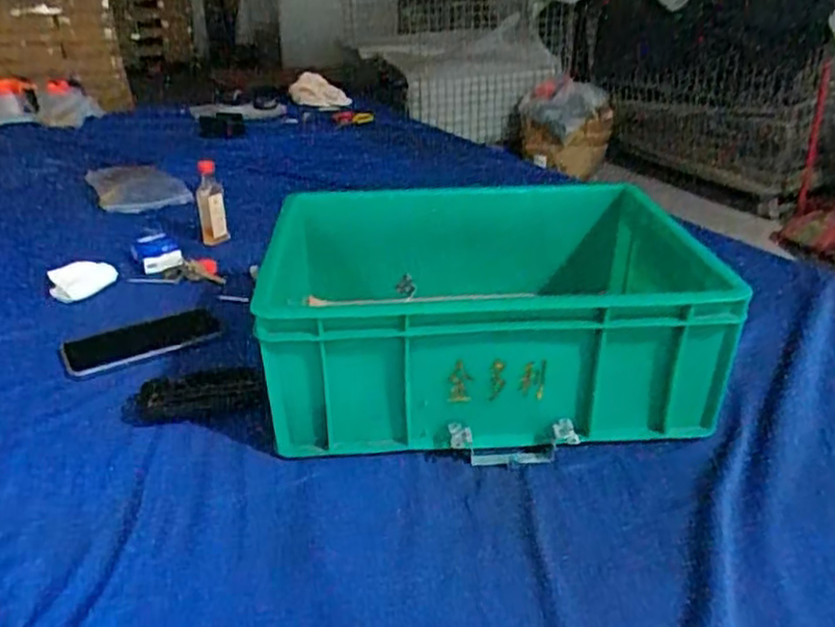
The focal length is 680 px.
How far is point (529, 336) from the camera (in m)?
0.640
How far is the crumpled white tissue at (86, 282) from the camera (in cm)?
85.0
